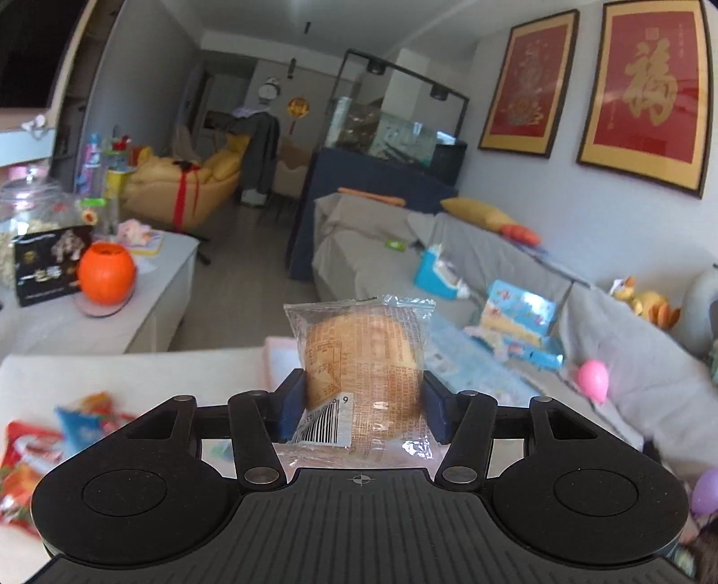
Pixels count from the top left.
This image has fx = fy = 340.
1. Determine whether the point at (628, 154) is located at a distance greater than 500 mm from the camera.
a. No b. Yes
b.
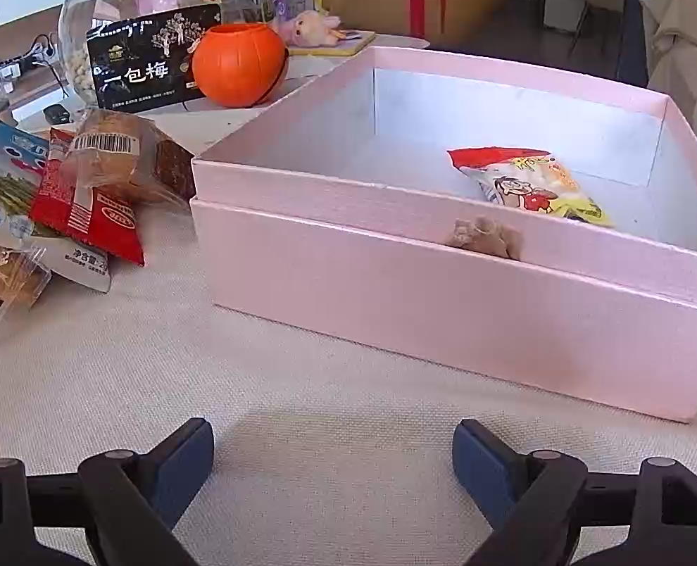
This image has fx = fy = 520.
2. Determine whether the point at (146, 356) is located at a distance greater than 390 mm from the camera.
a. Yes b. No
b.
